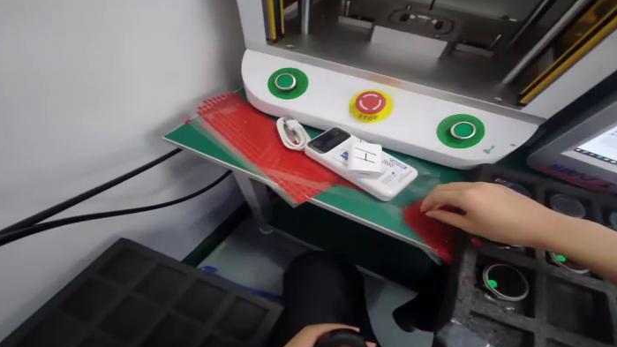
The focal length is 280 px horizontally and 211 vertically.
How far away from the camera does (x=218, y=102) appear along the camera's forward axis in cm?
45.9

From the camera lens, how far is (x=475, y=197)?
0.246 metres

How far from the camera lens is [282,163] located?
0.382m

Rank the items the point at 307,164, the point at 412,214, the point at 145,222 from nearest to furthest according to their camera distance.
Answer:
the point at 412,214
the point at 307,164
the point at 145,222

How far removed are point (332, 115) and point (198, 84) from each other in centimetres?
21.4

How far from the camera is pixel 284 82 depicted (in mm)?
389

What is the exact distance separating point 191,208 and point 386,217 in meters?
0.511

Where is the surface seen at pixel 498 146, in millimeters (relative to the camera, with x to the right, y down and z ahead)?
(245, -46, 349)

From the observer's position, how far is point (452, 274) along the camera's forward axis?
11.13 inches

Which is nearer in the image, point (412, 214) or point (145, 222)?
point (412, 214)

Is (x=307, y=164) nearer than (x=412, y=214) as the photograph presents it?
No

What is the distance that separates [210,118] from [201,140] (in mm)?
54

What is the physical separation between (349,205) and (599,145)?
31.0 centimetres

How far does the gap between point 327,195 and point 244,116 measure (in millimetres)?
210

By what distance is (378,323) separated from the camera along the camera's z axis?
2.484 ft

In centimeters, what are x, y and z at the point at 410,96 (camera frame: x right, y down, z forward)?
(13.4, -13.4, 36.4)

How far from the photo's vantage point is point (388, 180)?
0.337 meters

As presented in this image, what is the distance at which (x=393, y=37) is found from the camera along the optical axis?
0.387 m

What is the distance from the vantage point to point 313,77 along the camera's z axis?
0.391m

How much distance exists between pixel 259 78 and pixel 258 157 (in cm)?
15.3

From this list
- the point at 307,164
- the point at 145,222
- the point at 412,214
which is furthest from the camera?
the point at 145,222

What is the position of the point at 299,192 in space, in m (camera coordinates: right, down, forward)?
(-0.010, 0.032, 0.354)
